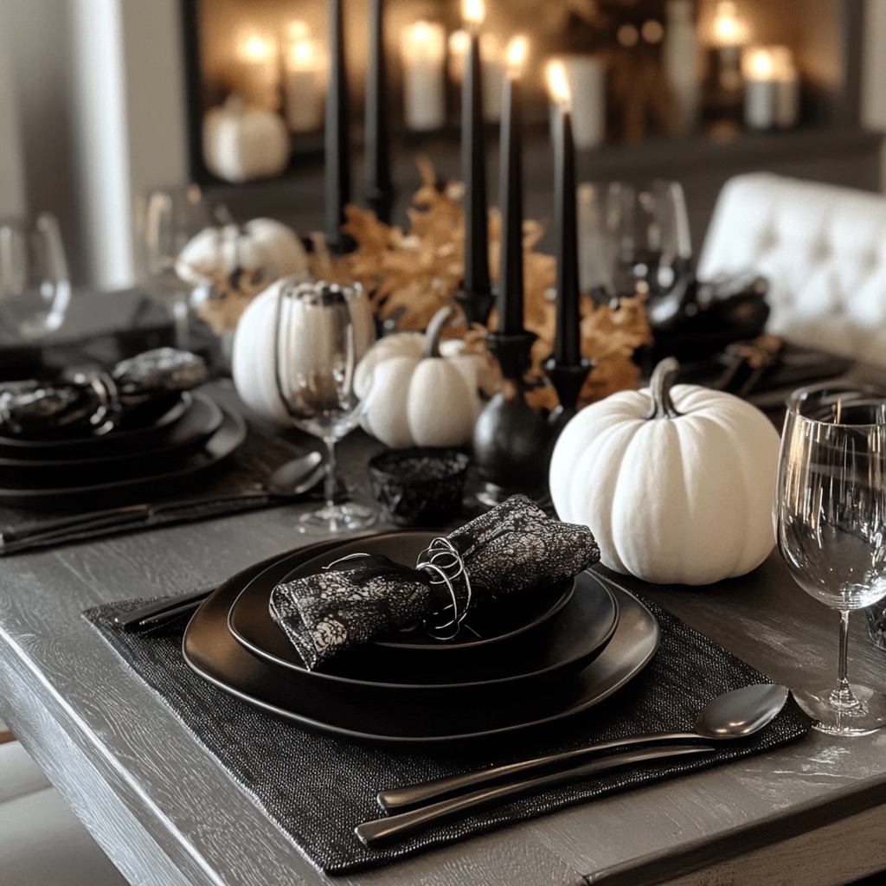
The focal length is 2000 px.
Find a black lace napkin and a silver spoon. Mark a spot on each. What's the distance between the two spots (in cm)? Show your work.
Black lace napkin: at (430, 586), depth: about 108.3 cm
Silver spoon: at (708, 726), depth: about 103.7 cm
Gap across the image: about 16.0 cm
Depth gap = 108.3 - 103.7 = 4.6 cm
Straight-line distance = sqrt(gap across the image^2 + depth gap^2) = sqrt(16.0^2 + 4.6^2) = 16.6 cm
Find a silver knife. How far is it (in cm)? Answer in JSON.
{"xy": [510, 789], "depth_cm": 98.2}
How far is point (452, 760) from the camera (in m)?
1.020
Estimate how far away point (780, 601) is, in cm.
121.5
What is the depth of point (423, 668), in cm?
107.1
